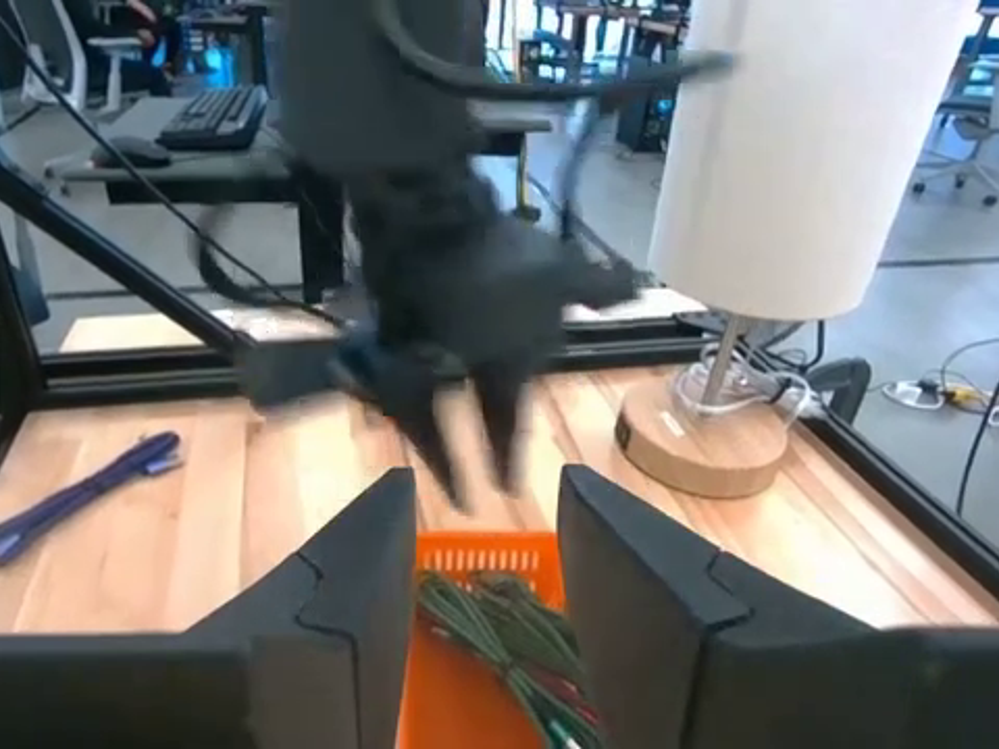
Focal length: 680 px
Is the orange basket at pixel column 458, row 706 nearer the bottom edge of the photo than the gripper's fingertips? Yes.
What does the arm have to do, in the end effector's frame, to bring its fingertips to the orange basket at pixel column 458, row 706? It's 0.7 cm right, 25.5 cm down and 19.8 cm forward.
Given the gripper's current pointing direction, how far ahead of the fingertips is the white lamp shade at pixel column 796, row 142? I'd say 34.0 cm.
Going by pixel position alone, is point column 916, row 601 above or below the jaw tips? Point column 916, row 601 appears below the jaw tips in the image.
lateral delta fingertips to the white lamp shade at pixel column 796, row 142 Approximately 21.4 cm right.
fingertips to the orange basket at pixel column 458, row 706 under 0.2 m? No.
